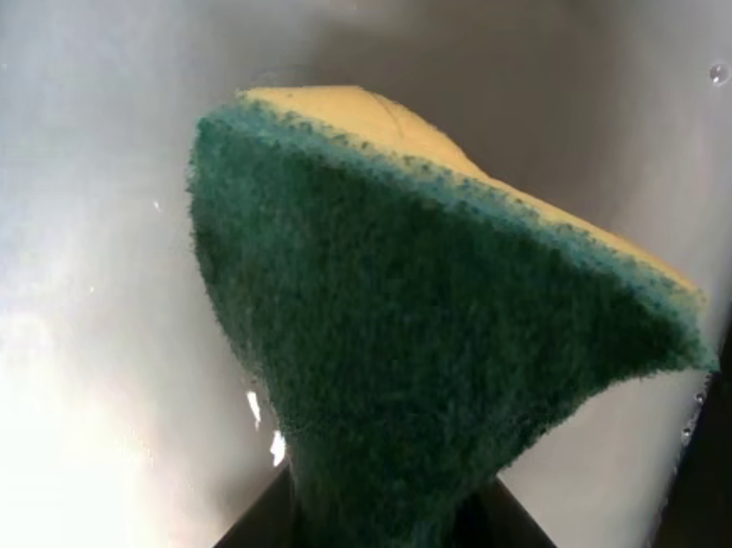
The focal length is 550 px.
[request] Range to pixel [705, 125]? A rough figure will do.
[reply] about 115 mm
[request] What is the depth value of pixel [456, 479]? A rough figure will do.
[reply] about 66 mm
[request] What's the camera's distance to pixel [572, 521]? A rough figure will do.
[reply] about 128 mm
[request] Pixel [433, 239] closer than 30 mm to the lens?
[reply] no
